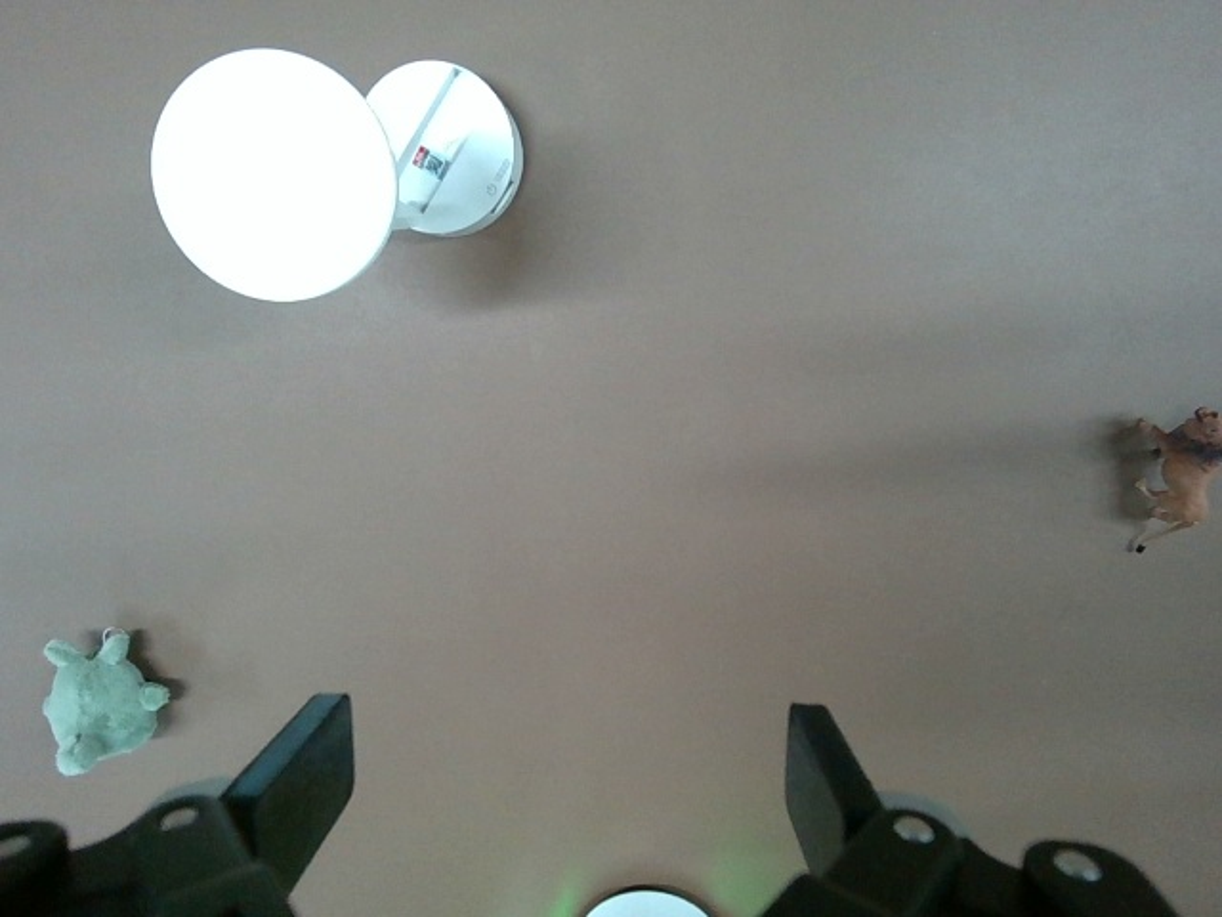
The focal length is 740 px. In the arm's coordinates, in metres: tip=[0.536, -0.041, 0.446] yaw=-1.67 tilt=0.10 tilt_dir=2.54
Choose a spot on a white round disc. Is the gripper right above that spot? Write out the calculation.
White round disc: at (273, 163)
Going straight down, the gripper lands at: (631, 445)
Offset right in the picture ≈ -0.160 m
Offset up in the picture ≈ 0.173 m
Picture right, in the arm's axes = (cos(yaw), sin(yaw)) = (cos(-1.67), sin(-1.67)) = (-0.099, -0.995)
Picture up, in the arm's axes = (-sin(yaw), cos(yaw)) = (0.995, -0.099)
Move = offset right × picture right + offset up × picture up = -0.160 × (-0.099, -0.995) + 0.173 × (0.995, -0.099) = (0.188, 0.142) m
Target = tip + move = (0.536, -0.041) + (0.188, 0.142) = (0.724, 0.101) m
Length of the move = √(0.188² + 0.142²) = 0.236 m
Lined up (within 0.02 m)? 0.236 ≥ 0.02, so no
